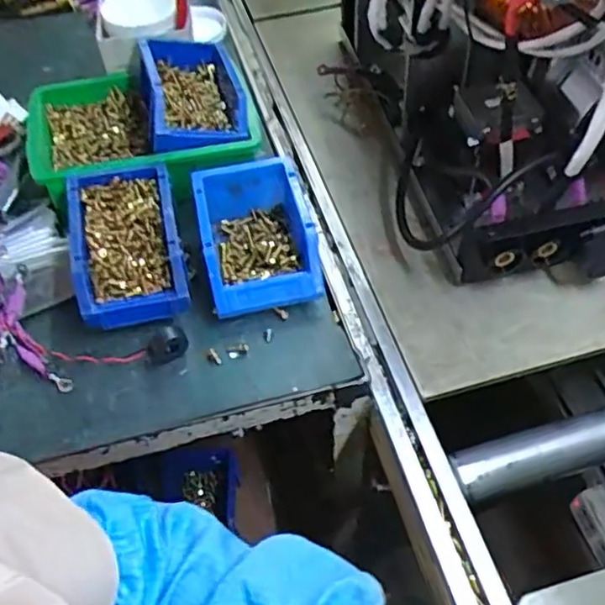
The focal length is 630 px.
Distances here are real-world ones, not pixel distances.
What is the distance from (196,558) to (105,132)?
0.541m

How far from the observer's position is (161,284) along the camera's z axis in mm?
606

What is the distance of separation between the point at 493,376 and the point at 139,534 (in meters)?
0.372

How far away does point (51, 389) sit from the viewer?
0.590 meters

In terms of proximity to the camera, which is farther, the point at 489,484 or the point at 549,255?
the point at 549,255

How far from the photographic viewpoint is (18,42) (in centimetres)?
94.1

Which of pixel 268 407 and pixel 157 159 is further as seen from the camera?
pixel 157 159

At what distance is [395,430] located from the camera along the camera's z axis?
57.9 cm

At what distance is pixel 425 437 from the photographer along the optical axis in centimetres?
57.3

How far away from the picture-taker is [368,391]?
592 millimetres

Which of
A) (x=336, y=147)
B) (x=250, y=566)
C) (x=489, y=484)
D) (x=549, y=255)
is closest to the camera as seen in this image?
(x=250, y=566)

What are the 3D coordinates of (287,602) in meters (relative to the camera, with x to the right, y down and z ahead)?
(-0.009, 0.176, 0.370)

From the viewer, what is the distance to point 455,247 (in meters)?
0.635

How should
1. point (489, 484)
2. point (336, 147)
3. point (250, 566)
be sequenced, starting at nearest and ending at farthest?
1. point (250, 566)
2. point (489, 484)
3. point (336, 147)

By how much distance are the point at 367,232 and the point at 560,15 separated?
0.917 feet

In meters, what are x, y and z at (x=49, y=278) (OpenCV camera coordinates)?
(-0.260, -0.025, 0.647)

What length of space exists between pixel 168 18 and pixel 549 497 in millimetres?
782

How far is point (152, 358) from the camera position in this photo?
591mm

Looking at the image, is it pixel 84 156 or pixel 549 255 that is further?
pixel 84 156

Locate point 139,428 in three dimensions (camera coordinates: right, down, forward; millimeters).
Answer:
(-144, 112, 556)

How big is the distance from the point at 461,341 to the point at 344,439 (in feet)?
0.514

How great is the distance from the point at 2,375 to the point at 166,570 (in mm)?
319

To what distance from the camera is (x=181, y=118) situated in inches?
27.87
